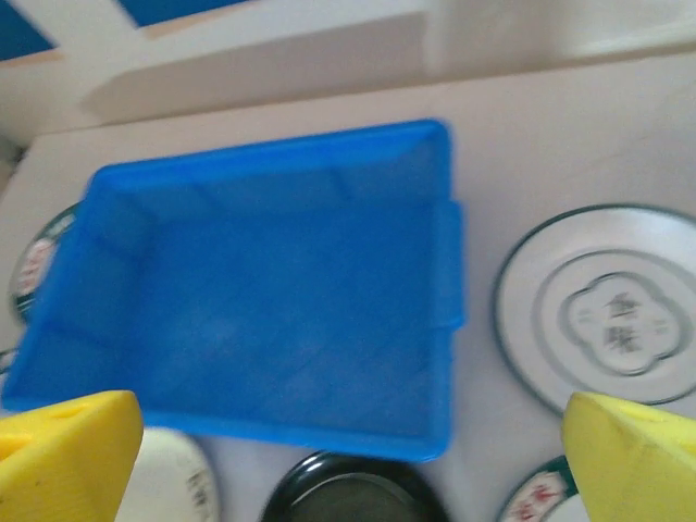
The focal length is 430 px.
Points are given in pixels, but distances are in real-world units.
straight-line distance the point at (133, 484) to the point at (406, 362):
27 centimeters.
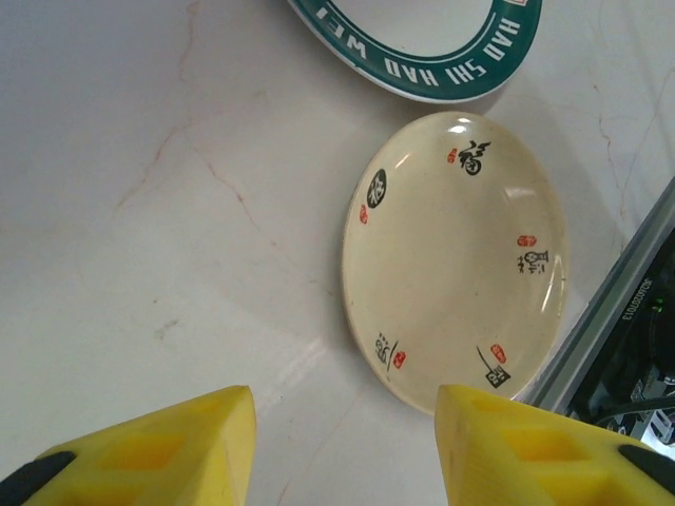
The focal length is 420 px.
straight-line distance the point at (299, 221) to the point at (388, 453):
12 centimeters.
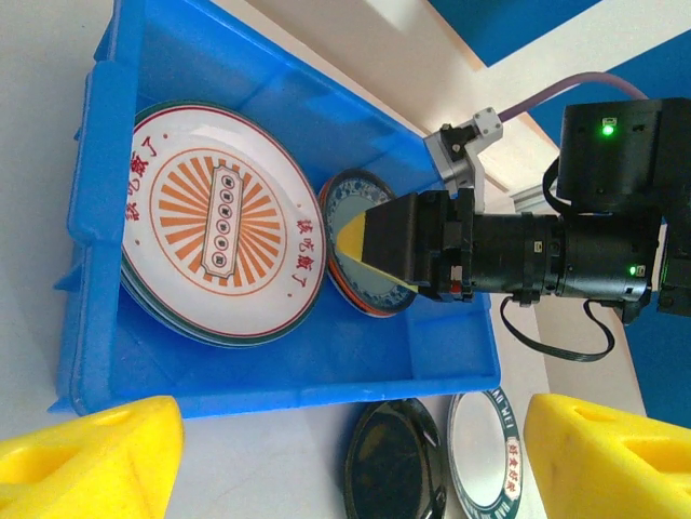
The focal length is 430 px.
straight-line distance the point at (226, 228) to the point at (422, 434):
28 centimeters.
